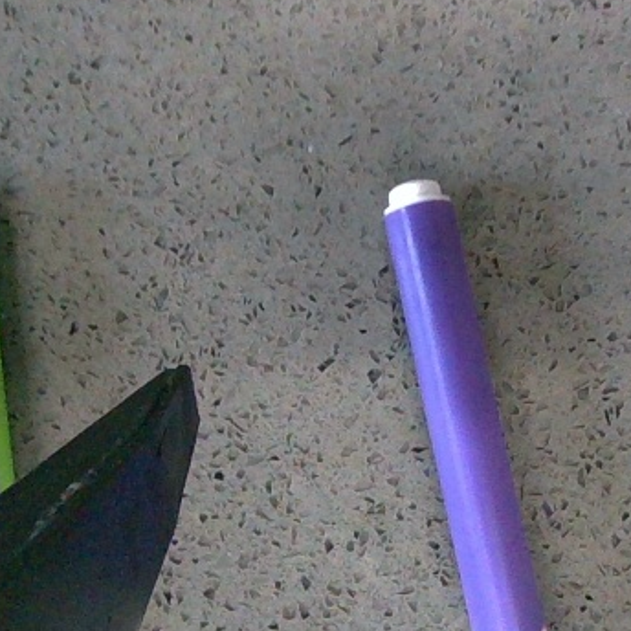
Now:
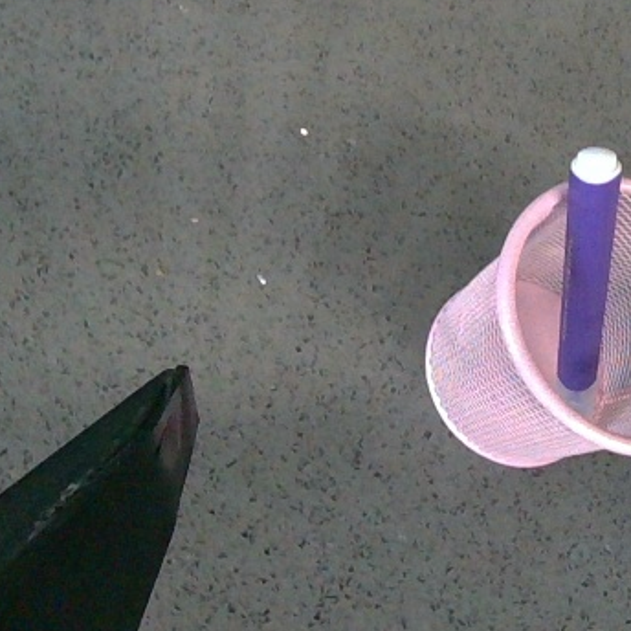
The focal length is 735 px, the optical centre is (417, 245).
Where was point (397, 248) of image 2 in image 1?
out of view
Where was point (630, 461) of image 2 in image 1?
out of view
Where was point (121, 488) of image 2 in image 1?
on the gripper
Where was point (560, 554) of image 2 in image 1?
out of view
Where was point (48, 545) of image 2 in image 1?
on the gripper
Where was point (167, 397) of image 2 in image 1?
on the gripper
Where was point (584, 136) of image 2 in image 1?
out of view
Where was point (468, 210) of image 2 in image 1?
out of view
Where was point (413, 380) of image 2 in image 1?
out of view
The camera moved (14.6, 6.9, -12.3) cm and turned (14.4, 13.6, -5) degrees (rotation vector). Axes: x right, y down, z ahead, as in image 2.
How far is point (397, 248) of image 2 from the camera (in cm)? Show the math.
Match in image 1: out of view, so can't triangulate
Depth by eye: about 31.8 cm
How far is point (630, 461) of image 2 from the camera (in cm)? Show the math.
Match in image 1: out of view, so can't triangulate
Depth by eye: about 30.9 cm
